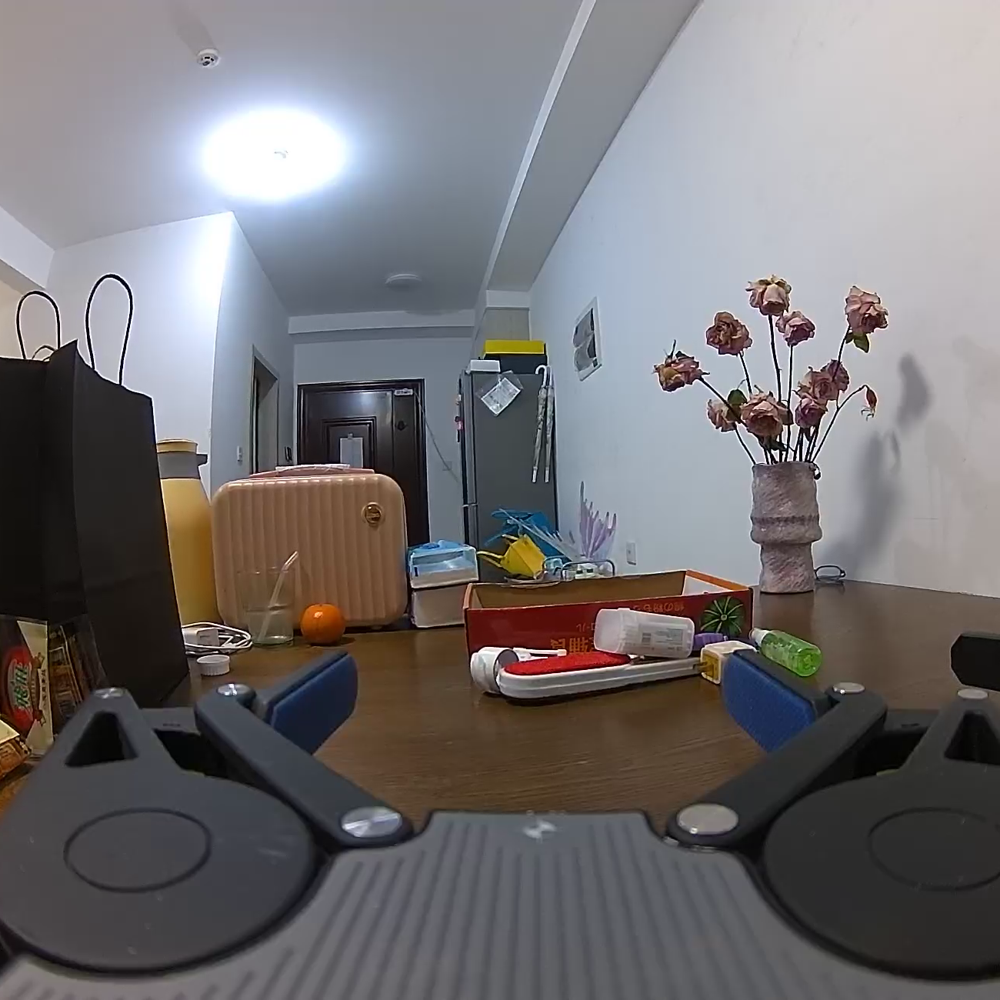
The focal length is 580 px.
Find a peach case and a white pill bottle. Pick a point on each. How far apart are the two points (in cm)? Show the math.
Peach case: pixel (311, 547), depth ≈ 80.1 cm
White pill bottle: pixel (643, 633), depth ≈ 53.0 cm
Offset in the image plane ≈ 44.1 cm
Depth offset = 80.1 − 53.0 = 27.1 cm
Straight-line distance = √(offset in the image plane² + depth offset²) = √(44.1² + 27.1²) = 51.8 cm
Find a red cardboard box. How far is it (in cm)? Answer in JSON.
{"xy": [584, 612], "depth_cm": 61.1}
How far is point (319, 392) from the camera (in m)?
4.908
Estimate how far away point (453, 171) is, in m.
2.688
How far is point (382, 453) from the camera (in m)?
5.053
